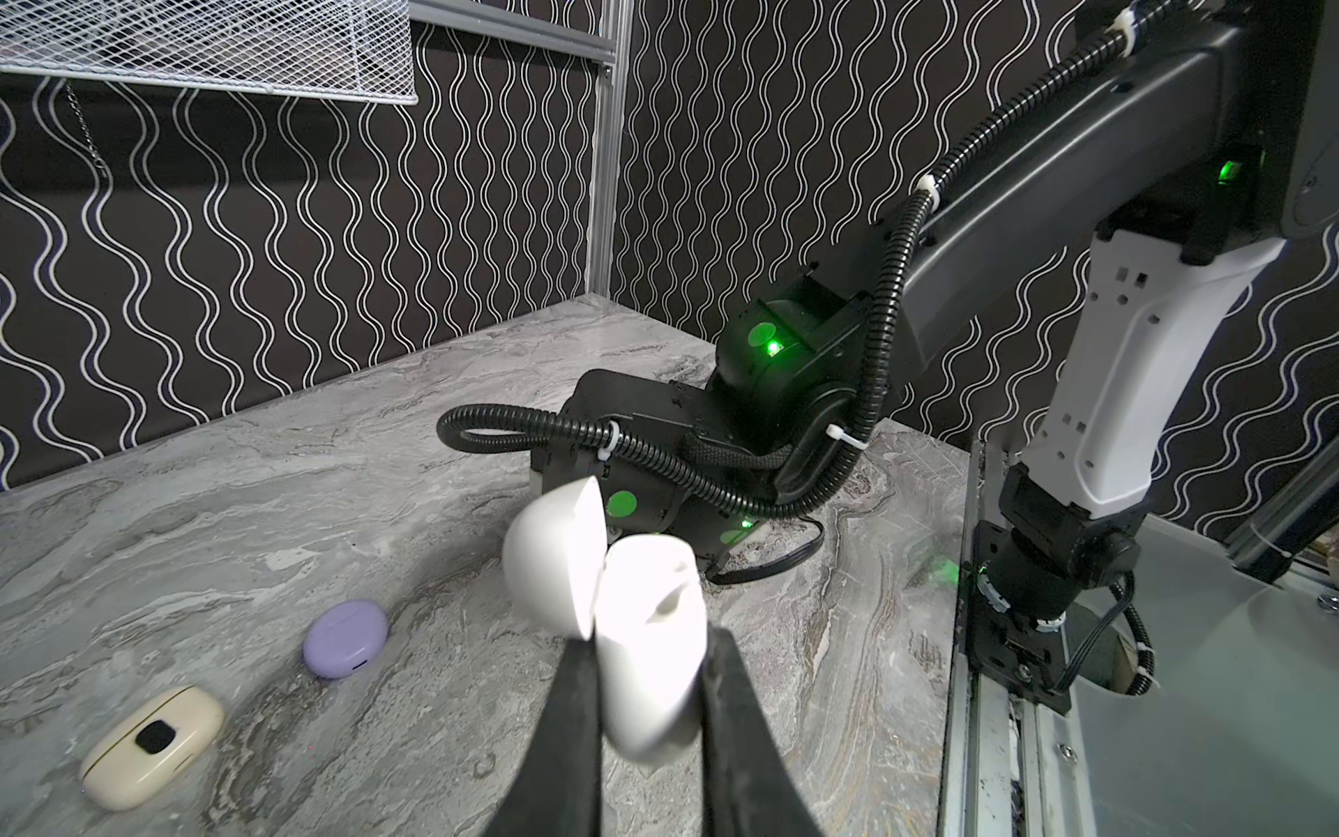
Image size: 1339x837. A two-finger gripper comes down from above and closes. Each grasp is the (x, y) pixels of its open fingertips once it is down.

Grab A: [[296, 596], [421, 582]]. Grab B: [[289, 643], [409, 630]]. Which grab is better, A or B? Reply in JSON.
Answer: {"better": "B", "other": "misses"}

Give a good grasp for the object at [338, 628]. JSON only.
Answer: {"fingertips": [[287, 676], [403, 616]]}

